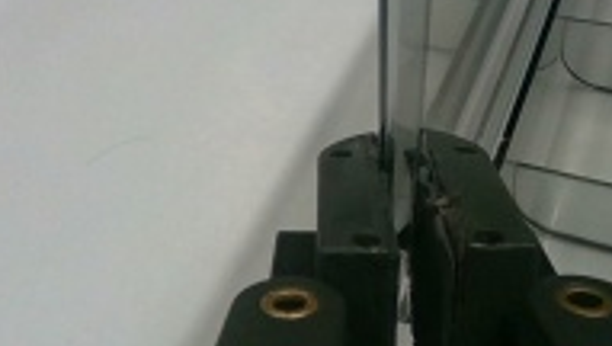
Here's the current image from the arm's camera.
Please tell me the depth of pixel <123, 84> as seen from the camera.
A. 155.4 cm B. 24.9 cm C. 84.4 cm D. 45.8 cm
B
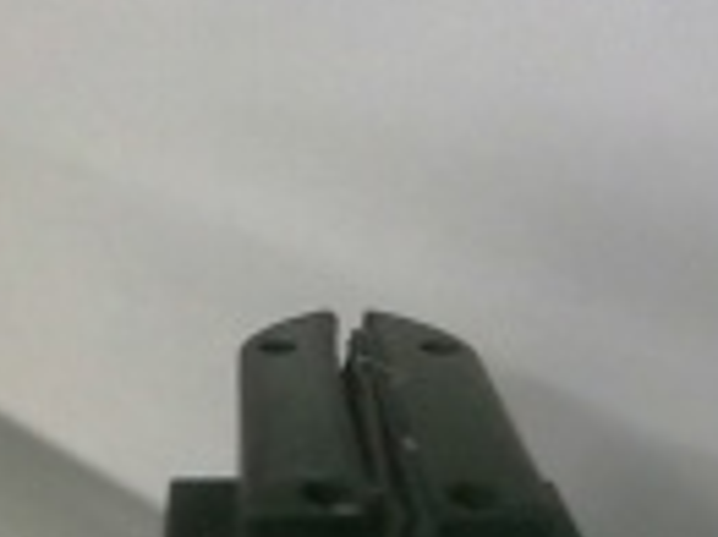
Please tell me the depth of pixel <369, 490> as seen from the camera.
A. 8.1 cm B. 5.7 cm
A
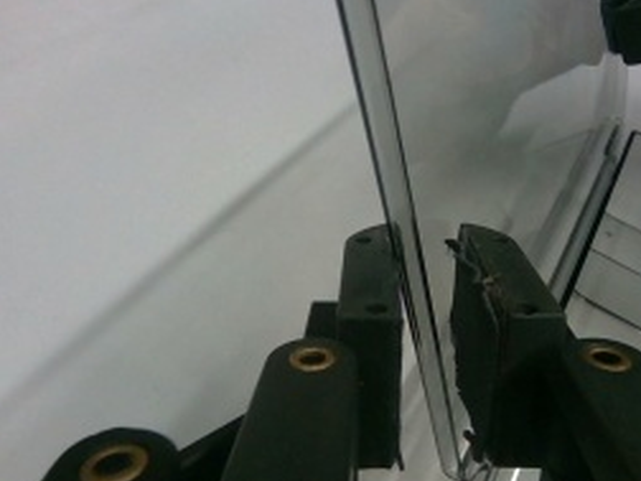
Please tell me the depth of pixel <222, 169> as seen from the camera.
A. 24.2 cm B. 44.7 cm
A
